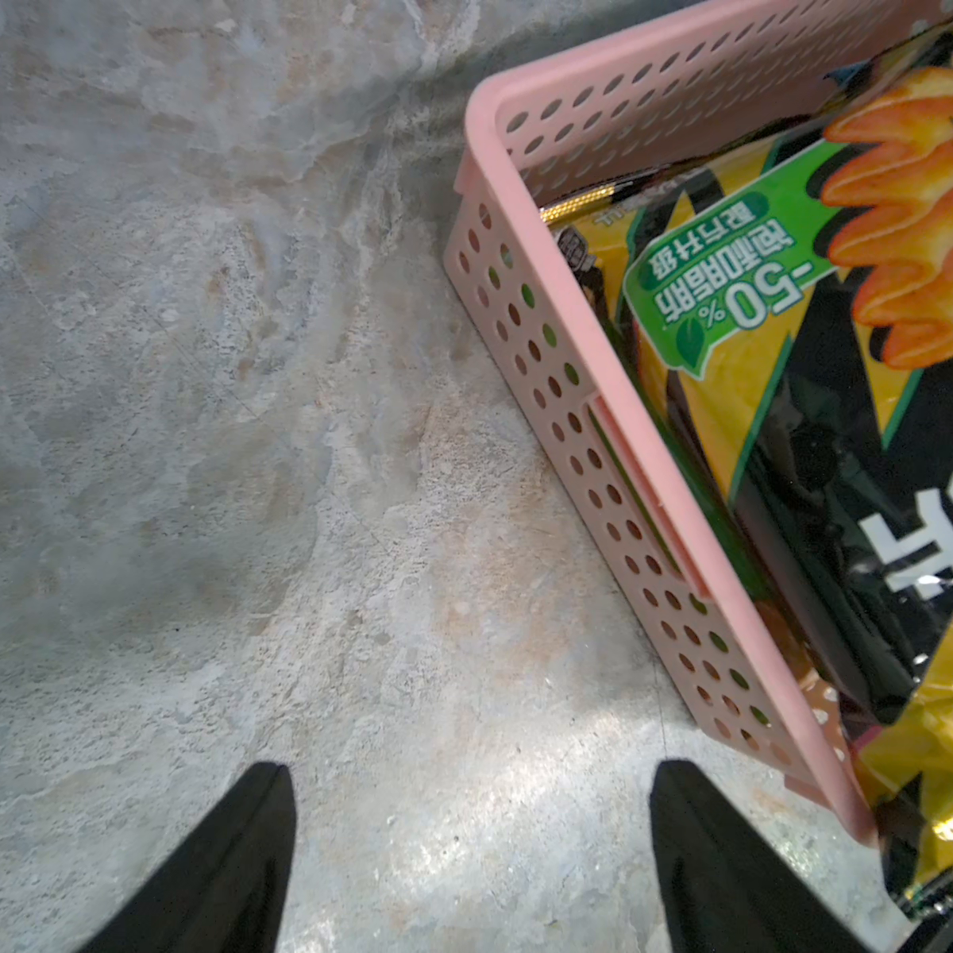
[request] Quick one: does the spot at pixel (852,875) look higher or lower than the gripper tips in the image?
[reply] lower
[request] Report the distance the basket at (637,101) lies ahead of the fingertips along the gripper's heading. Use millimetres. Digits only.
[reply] 191
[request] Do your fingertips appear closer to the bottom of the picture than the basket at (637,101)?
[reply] yes
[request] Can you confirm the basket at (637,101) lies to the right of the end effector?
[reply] yes
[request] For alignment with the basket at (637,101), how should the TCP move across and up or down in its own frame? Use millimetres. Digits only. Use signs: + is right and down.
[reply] (66, -119)
